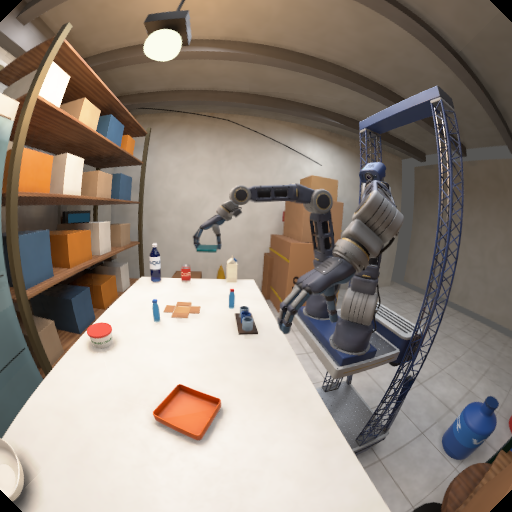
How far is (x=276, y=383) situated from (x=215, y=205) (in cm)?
307.5

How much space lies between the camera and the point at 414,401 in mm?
1105

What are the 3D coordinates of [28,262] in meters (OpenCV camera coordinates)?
(-1.211, 0.035, 0.633)

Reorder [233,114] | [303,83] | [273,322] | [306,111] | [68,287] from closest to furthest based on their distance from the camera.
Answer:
1. [273,322]
2. [68,287]
3. [303,83]
4. [306,111]
5. [233,114]

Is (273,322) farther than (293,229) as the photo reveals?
No

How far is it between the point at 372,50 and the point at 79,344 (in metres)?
2.934

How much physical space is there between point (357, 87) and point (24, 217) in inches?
142.97

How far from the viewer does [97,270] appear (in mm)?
1874

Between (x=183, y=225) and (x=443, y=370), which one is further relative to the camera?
(x=183, y=225)

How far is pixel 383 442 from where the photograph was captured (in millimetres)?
818

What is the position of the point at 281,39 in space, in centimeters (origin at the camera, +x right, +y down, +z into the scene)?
(24.0, -203.4, 119.3)

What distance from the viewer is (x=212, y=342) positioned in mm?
733

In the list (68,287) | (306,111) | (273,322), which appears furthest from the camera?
(306,111)

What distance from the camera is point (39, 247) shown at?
2.380 feet

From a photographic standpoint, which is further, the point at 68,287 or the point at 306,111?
the point at 306,111

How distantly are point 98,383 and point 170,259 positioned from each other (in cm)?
308.8

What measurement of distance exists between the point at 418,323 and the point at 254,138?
11.349ft

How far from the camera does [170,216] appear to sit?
317.9 centimetres

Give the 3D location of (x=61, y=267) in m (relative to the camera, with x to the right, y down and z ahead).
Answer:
(-1.383, 0.082, 1.028)

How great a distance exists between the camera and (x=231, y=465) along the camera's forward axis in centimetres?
27.0

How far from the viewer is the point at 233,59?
4.536 ft

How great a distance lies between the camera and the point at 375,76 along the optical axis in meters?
1.444

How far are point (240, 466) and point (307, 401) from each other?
0.865 ft
